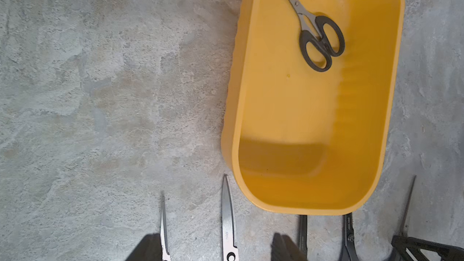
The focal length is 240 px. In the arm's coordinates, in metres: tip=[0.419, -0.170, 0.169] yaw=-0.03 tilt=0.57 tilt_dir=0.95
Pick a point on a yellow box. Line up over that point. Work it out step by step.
Yellow box: at (306, 120)
Where the gripper would land: (168, 157)
Offset right in the picture ≈ 0.158 m
Offset up in the picture ≈ 0.029 m
Picture right, in the arm's axes = (cos(yaw), sin(yaw)) = (cos(-0.03), sin(-0.03)) = (1.000, -0.030)
Picture up, in the arm's axes = (-sin(yaw), cos(yaw)) = (0.030, 1.000)
Move = offset right × picture right + offset up × picture up = 0.158 × (1.000, -0.030) + 0.029 × (0.030, 1.000) = (0.159, 0.024) m
New position = tip + move = (0.419, -0.170) + (0.159, 0.024) = (0.578, -0.146) m
Length of the move = √(0.159² + 0.024²) = 0.161 m
Lined up before moving (within 0.02 m)? 0.161 ≥ 0.02, so no
